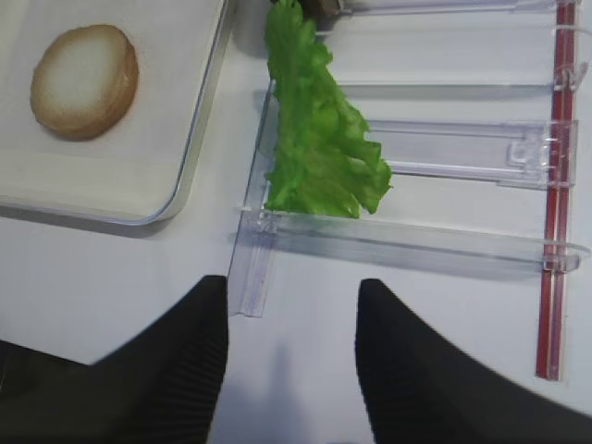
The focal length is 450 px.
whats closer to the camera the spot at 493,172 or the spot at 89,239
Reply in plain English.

The spot at 493,172.

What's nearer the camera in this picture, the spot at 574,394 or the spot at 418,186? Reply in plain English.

That would be the spot at 574,394.

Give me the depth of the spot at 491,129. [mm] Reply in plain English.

About 268 mm.

